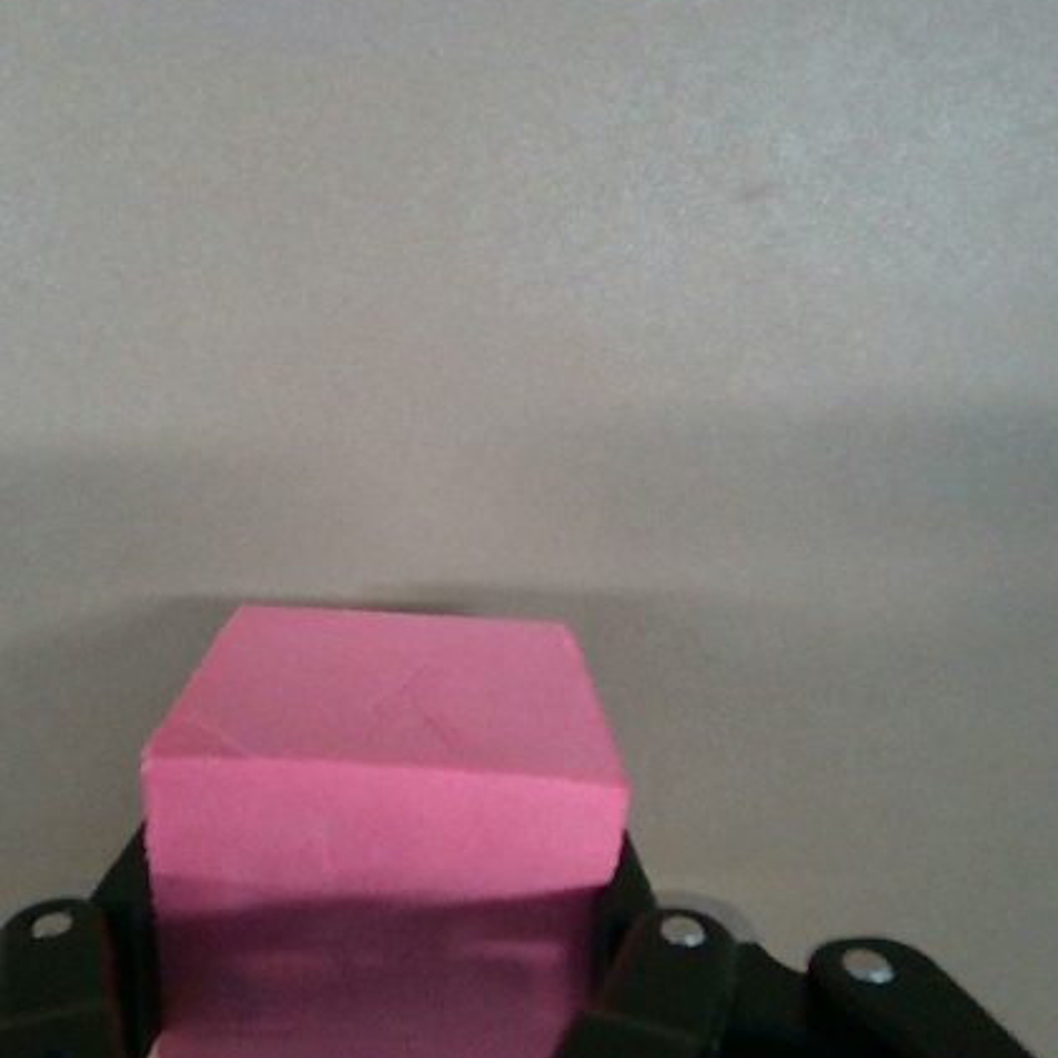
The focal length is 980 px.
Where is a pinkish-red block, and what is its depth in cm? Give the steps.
Location: (389, 789)
Edge pixels: (149, 848), (618, 848)
Size in pixels = 618 − 149 = 469 px
True size ≈ 5.7 cm
Depth = focal length × true size / size in pixels = 980 × 5.7 / 469 = 11.9 cm
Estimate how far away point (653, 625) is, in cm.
22.3
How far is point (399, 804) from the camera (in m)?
0.12
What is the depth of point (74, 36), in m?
0.19
